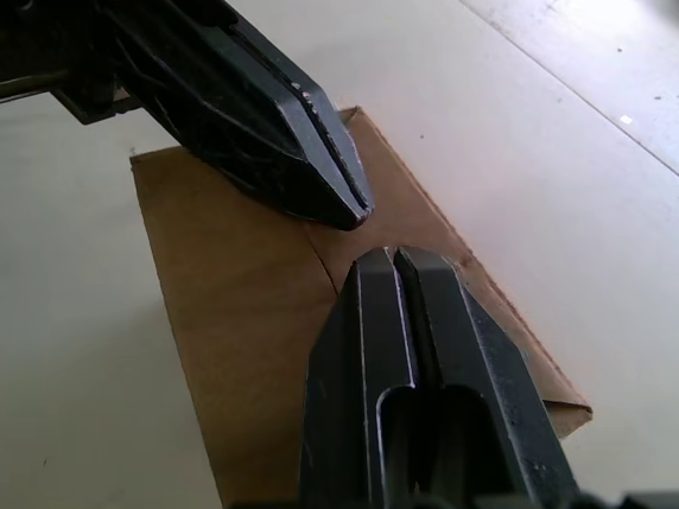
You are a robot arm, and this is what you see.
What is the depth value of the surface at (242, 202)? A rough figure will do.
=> 5 inches
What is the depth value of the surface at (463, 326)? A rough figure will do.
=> 3 inches
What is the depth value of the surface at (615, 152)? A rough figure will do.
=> 8 inches
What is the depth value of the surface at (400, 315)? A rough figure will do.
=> 3 inches
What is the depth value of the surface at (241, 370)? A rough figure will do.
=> 4 inches
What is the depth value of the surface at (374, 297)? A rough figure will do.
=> 3 inches
